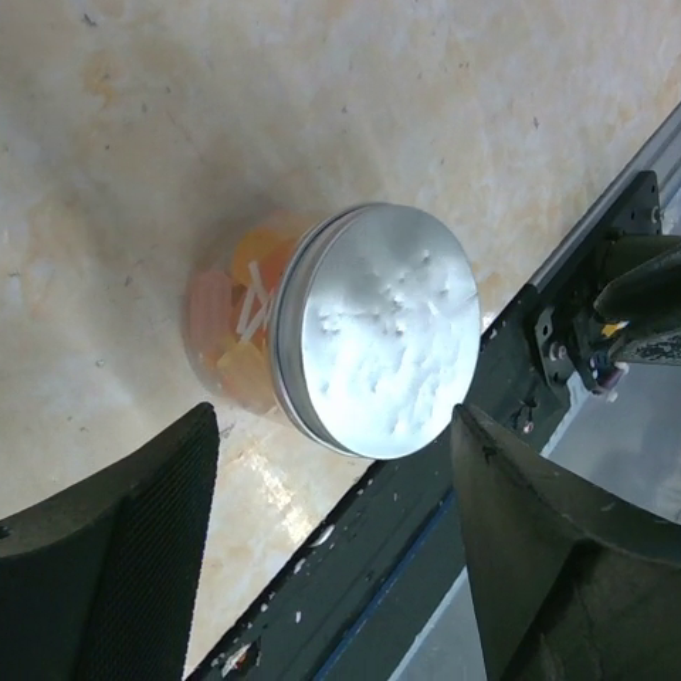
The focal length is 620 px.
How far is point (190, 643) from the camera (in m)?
0.252
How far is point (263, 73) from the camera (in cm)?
22.7
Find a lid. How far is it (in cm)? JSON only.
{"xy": [376, 298], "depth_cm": 18.6}
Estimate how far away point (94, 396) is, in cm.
20.3
